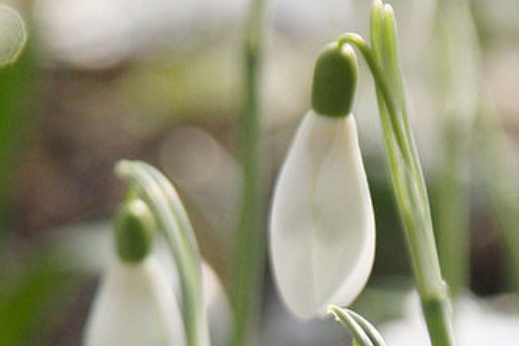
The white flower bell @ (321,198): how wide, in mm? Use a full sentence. Measured across, the white flower bell @ (321,198) comes to 11 mm.
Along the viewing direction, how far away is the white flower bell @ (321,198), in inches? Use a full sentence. The white flower bell @ (321,198) is at a depth of 10 in.
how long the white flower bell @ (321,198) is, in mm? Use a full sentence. In the real world, the longest dimension of the white flower bell @ (321,198) is about 30 mm.
